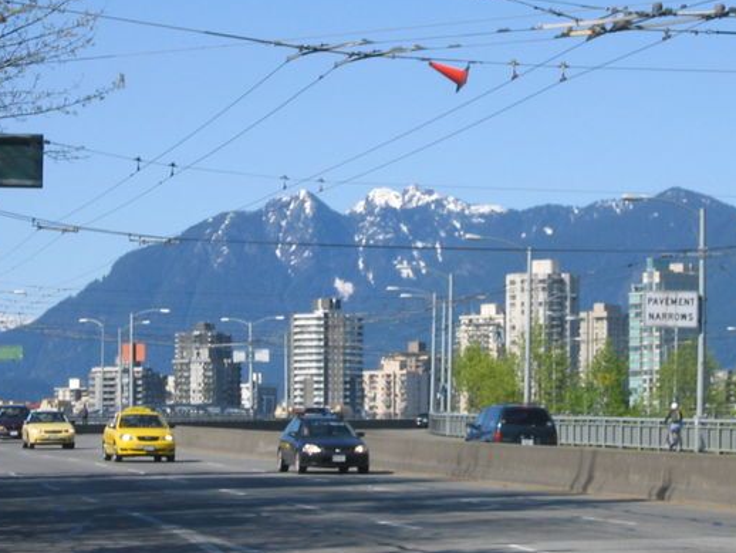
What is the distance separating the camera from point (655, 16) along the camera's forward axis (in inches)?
939

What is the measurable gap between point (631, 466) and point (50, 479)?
15.5 m

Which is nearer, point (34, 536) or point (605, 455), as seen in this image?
point (34, 536)

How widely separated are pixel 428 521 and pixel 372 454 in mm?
27516

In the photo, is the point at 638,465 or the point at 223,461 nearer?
the point at 638,465

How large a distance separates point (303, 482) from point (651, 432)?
122ft

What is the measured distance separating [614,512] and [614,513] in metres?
0.46

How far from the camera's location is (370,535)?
82.4 feet

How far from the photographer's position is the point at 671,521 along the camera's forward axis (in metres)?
28.4

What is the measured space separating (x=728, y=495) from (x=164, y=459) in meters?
29.2

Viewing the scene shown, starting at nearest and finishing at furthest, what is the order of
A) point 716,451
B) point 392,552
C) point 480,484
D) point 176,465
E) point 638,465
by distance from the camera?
point 392,552, point 638,465, point 480,484, point 176,465, point 716,451

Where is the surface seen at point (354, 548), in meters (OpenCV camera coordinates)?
(-0.18, 3.53, 22.86)

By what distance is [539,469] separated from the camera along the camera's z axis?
4135 centimetres

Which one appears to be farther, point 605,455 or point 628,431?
point 628,431

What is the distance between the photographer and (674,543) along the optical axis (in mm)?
23350

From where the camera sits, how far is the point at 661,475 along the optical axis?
116 feet

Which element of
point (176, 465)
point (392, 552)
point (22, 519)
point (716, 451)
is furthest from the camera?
point (716, 451)

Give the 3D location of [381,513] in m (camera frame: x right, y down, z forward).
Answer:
(0.23, 4.07, 30.18)

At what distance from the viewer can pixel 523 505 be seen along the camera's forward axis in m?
32.9

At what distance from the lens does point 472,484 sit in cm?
4321

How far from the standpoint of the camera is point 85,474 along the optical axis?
47727 mm

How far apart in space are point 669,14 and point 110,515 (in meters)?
13.1

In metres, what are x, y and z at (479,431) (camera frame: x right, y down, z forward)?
(3.61, 5.02, 57.06)
